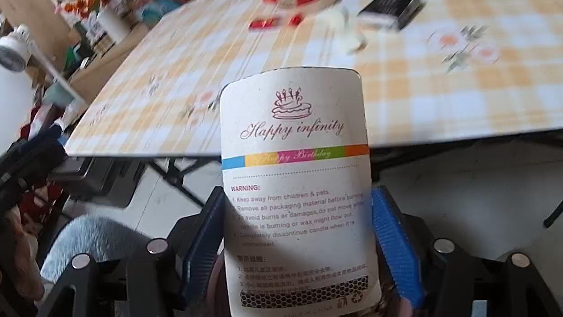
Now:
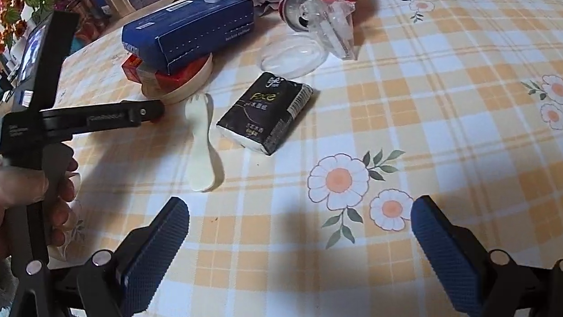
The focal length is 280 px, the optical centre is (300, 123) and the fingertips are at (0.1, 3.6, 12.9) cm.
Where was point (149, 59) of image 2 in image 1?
out of view
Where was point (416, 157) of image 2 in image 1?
[496, 31]
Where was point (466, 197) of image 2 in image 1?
[531, 51]
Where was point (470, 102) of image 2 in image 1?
[527, 9]
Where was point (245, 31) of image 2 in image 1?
out of view
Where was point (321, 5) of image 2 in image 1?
out of view
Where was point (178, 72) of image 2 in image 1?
out of view
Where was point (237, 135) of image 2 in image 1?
[375, 18]
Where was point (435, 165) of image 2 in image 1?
[509, 35]
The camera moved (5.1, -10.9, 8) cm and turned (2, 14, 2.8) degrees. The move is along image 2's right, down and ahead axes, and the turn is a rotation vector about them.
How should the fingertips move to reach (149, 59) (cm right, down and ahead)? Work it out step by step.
In image 1: out of view, so can't triangulate
Depth by eye ≈ 24.0 cm
Right of the camera ≈ -14.9 cm
Down from the camera ≈ -6.2 cm
From the fingertips = (right, down, depth) - fingertips = (-14.9, -6.2, 24.0) - (0.1, 3.6, 12.9) = (-15.0, -9.8, 11.1) cm
Between the fingers? no
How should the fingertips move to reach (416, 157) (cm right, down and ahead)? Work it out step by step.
In image 1: (496, 31)
Lens distortion: too large to triangulate
Depth by eye ≈ 16.7 cm
Right of the camera ≈ 7.4 cm
Down from the camera ≈ 2.2 cm
From the fingertips = (right, down, depth) - fingertips = (7.4, 2.2, 16.7) - (0.1, 3.6, 12.9) = (7.3, -1.4, 3.8) cm
Between the fingers? no
